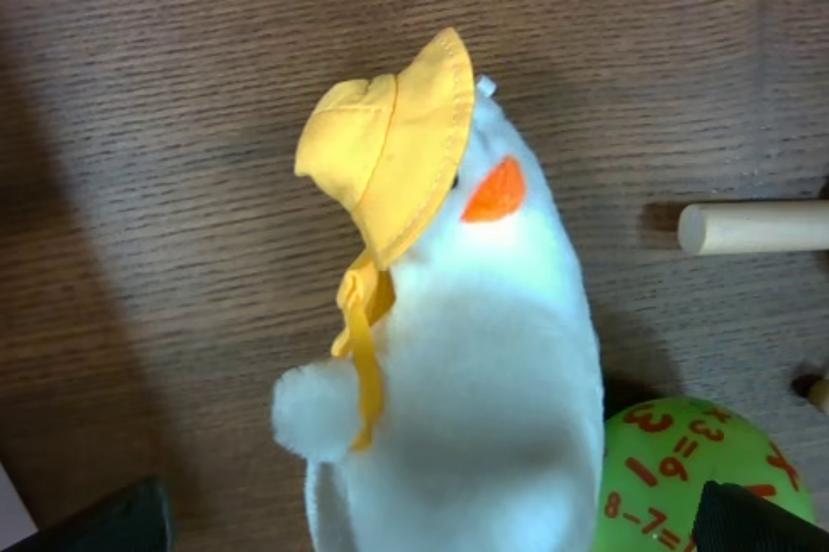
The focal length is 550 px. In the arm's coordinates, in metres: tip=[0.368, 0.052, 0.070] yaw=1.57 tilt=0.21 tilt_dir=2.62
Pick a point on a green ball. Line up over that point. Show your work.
Green ball: at (680, 442)
Going straight down, the gripper lands at: (438, 455)
Offset right in the image ≈ 0.062 m
Offset up in the image ≈ -0.010 m, after correcting for the viewing angle (in raw pixels, the point is above the landing spot)
Image right, in the arm's axes = (cos(yaw), sin(yaw)) = (cos(1.57), sin(1.57)) = (0.001, 1.000)
Image up, in the arm's axes = (-sin(yaw), cos(yaw)) = (-1.000, 0.001)
Move = offset right × image right + offset up × image up = 0.062 × (0.001, 1.000) + (-0.010) × (-1.000, 0.001) = (0.010, 0.062) m
Target = tip + move = (0.368, 0.052) + (0.010, 0.062) = (0.378, 0.114) m
Distance to move = √(0.010² + 0.062²) = 0.063 m
Lined up before the move (within 0.02 m)? 0.063 ≥ 0.02, so no
